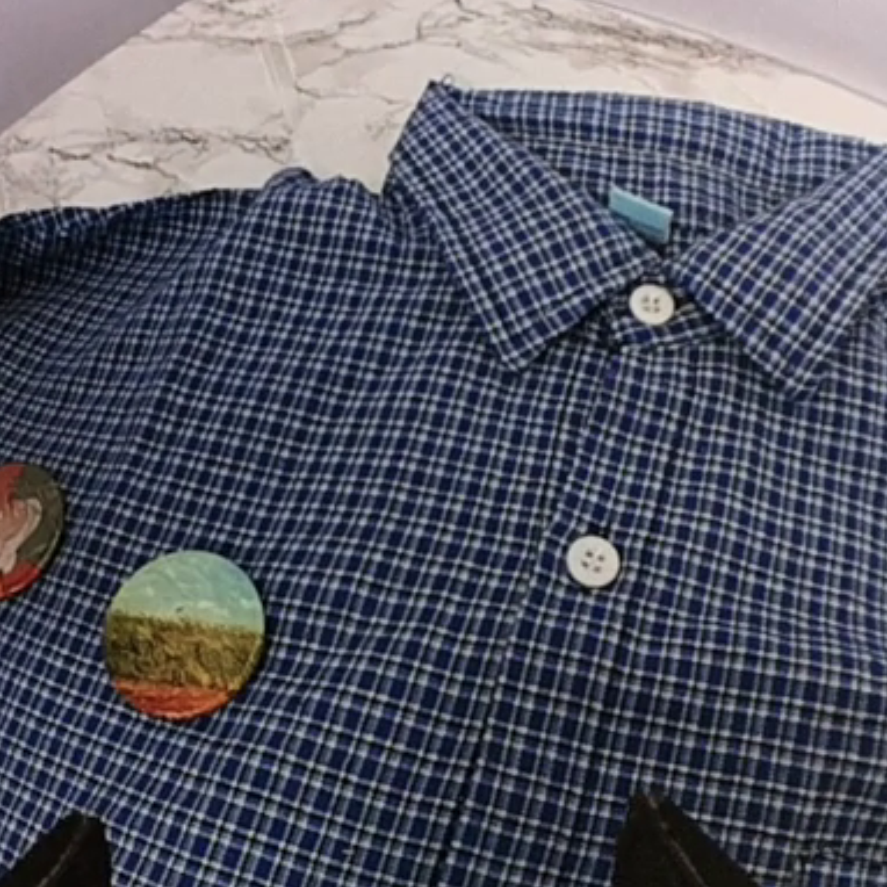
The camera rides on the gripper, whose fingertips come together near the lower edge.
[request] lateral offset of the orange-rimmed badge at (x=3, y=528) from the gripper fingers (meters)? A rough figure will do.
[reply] Left 0.10 m
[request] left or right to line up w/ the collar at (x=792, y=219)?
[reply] Right
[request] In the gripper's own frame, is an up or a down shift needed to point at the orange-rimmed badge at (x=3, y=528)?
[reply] Down
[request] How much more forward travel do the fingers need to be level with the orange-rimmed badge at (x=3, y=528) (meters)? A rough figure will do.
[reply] 0.13 m
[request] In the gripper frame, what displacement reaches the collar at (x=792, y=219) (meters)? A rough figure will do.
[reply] Right 0.12 m, up 0.06 m and forward 0.14 m
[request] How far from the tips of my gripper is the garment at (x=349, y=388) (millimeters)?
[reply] 147 mm
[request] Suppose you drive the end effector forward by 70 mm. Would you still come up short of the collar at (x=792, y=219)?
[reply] Yes
